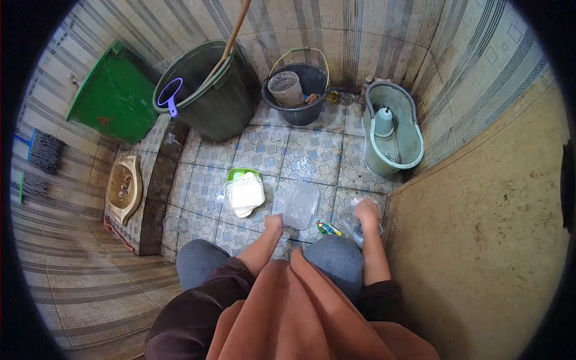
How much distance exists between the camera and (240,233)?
79.0 centimetres

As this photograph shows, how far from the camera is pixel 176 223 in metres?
0.83

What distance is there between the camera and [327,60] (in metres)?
0.66

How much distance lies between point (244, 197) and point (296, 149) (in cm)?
31.8

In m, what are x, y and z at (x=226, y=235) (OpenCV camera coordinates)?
(-0.310, 0.233, 0.797)

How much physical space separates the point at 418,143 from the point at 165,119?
1232mm

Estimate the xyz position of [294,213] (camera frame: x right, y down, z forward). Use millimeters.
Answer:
(5, 111, 727)

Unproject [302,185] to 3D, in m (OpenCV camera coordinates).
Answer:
(0.040, 0.001, 0.772)

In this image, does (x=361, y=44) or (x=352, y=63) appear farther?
(x=352, y=63)

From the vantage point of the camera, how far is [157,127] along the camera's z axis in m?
0.82

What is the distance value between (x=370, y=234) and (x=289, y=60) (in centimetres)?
78.4

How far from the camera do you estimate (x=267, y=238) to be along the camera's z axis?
48.4 cm

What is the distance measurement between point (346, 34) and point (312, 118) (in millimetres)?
436

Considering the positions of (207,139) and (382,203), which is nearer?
(382,203)

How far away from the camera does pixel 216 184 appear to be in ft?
2.82

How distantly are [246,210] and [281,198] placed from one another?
156 millimetres

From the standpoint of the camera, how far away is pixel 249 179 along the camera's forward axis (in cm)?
73.4

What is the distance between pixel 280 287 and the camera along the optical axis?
0.30 meters

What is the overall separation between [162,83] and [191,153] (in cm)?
44.9

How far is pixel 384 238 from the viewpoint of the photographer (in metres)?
0.59

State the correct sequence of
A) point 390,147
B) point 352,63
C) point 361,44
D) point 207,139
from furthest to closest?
point 207,139 → point 390,147 → point 352,63 → point 361,44

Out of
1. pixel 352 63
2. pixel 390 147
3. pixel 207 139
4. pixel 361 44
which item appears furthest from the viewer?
pixel 207 139

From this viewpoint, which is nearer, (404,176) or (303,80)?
(404,176)
